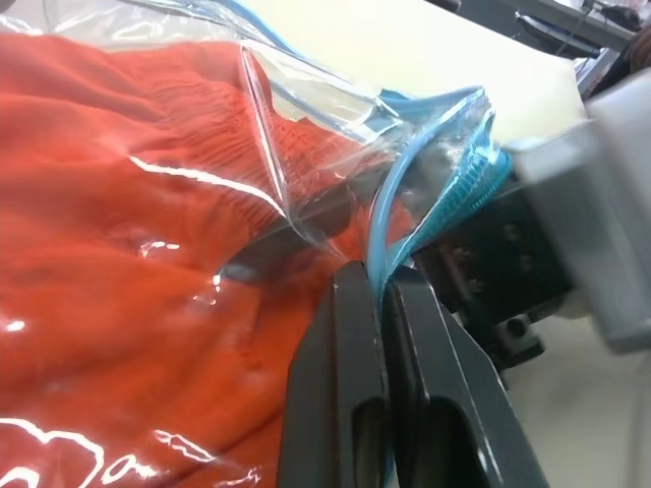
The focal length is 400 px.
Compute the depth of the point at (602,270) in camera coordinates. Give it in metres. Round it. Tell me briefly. Measured from the camera, the point at (602,270) is 0.09 metres away.
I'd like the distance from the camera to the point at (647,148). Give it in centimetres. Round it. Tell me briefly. The camera is separated from the point at (647,148) by 8 centimetres.
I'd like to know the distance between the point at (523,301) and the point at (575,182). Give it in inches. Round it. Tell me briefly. Taking depth into account, the point at (523,301) and the point at (575,182) are 2 inches apart.
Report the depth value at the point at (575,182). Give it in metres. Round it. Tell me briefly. From the viewpoint of this photo, the point at (575,182) is 0.09 metres away.
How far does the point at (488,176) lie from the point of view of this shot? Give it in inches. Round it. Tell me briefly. The camera is separated from the point at (488,176) by 4 inches.
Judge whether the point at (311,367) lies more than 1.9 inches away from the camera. Yes.
